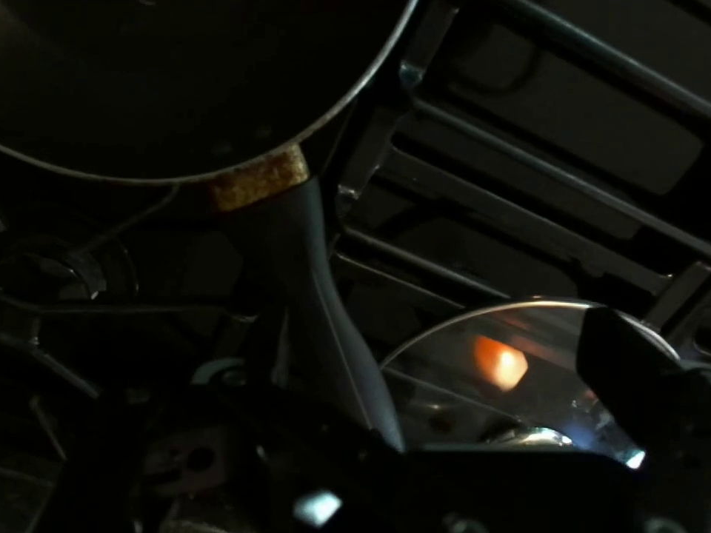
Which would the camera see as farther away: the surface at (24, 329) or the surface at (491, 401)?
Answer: Looking at the surface at (24, 329) and the surface at (491, 401), the one further back is the surface at (491, 401).
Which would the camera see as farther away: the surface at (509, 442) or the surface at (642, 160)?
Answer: Looking at the surface at (509, 442) and the surface at (642, 160), the one further back is the surface at (509, 442).
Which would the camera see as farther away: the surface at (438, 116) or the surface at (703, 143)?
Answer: Looking at the surface at (438, 116) and the surface at (703, 143), the one further back is the surface at (703, 143).
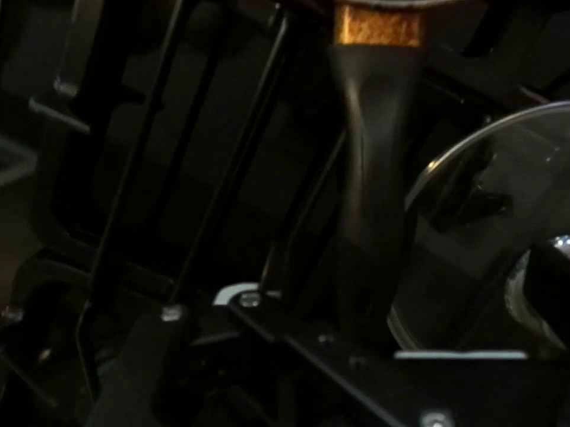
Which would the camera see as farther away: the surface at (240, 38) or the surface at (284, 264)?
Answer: Looking at the surface at (240, 38) and the surface at (284, 264), the one further back is the surface at (240, 38).
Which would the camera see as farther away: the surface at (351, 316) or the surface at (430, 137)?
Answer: Looking at the surface at (351, 316) and the surface at (430, 137), the one further back is the surface at (430, 137).
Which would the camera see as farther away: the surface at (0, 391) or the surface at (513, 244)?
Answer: Looking at the surface at (0, 391) and the surface at (513, 244), the one further back is the surface at (0, 391).
